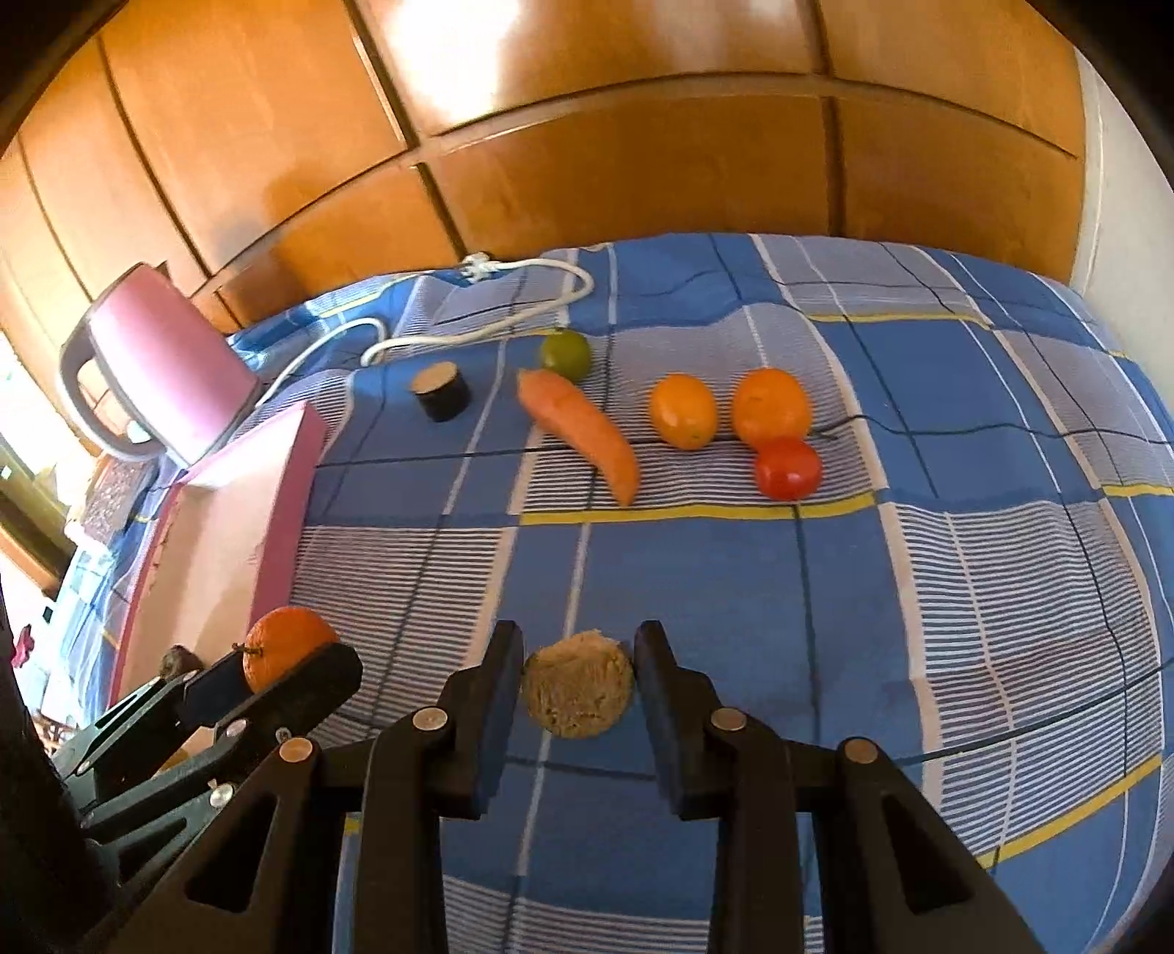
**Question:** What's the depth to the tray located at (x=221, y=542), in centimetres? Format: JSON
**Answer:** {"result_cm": 26.8}

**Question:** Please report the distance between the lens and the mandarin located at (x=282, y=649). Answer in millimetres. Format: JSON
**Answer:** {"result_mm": 115}

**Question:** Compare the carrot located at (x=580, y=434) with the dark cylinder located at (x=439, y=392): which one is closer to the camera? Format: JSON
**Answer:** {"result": "carrot"}

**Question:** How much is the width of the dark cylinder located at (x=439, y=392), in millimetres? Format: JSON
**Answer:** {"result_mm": 32}

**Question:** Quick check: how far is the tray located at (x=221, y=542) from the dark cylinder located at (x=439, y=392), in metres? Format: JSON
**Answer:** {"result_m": 0.212}

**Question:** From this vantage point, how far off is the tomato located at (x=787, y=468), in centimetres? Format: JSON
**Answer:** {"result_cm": 17.2}

